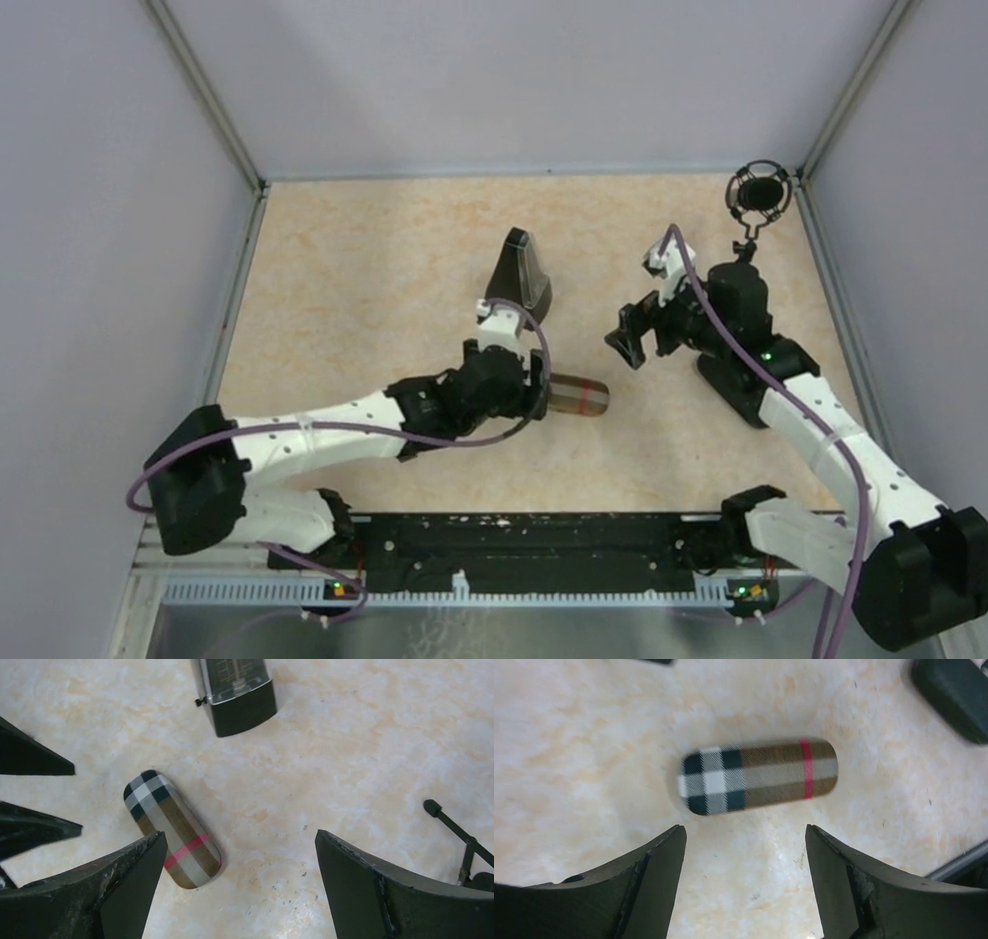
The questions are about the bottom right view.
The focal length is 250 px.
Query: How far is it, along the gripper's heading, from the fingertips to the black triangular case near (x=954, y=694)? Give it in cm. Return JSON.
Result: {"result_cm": 21.8}
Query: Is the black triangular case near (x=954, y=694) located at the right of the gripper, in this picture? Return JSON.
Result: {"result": true}
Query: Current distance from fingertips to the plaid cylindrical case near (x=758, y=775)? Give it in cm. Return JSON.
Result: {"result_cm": 8.7}
